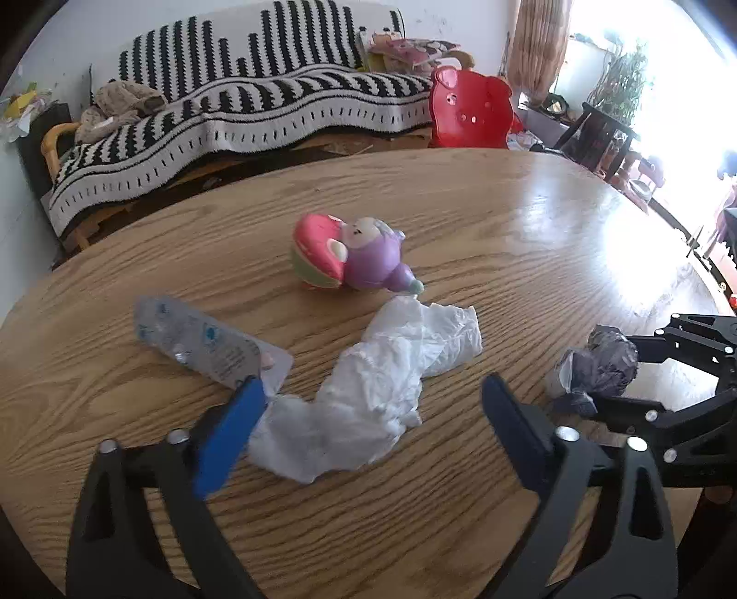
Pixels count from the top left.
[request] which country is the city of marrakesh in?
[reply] morocco
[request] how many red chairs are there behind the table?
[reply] there's one red chair behind the table.
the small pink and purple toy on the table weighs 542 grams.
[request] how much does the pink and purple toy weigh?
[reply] the toy weighs 542 grams.
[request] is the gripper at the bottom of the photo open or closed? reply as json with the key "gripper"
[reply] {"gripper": "open"}
[request] Who is nearer to the camera, the used pill blister pack located at (207, 341) or the round wooden table located at (461, 208)?
[reply] The used pill blister pack.
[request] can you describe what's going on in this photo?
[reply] a gripper is reaching over a wooden table with a crumpled white tissue, a silver blister pack and a small colourful toy on it. another black gripper on the right is by a crumpled greyish ball. behind the table there's a sofa with black and white covers, a red chair and a bright window.
[request] Checking: how far is the black-and-white striped cover located at (258, 92) from my camera right now? (in cm)
[reply] 64.7 cm.
